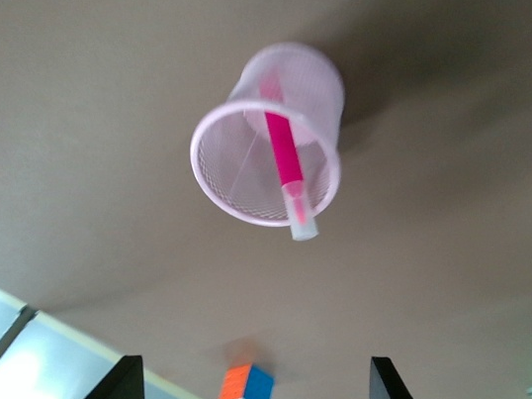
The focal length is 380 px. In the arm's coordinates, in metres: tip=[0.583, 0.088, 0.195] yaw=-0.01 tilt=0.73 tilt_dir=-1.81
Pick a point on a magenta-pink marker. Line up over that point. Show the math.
Magenta-pink marker: pixel (285, 166)
Spot straight below the gripper: (298, 196)
Offset right in the image ≈ -0.011 m
Offset up in the image ≈ 0.011 m
Image right, in the arm's axes = (cos(yaw), sin(yaw)) = (cos(-0.01), sin(-0.01)) = (1.000, -0.010)
Image up, in the arm's axes = (-sin(yaw), cos(yaw)) = (0.010, 1.000)
Move = offset right × image right + offset up × image up = -0.011 × (1.000, -0.010) + 0.011 × (0.010, 1.000) = (-0.011, 0.011) m
Goal = tip + move = (0.583, 0.088) + (-0.011, 0.011) = (0.572, 0.099) m
Length of the move = √((-0.011)² + 0.011²) = 0.016 m
Lined up already (within 0.02 m)? 0.016 < 0.02, so yes
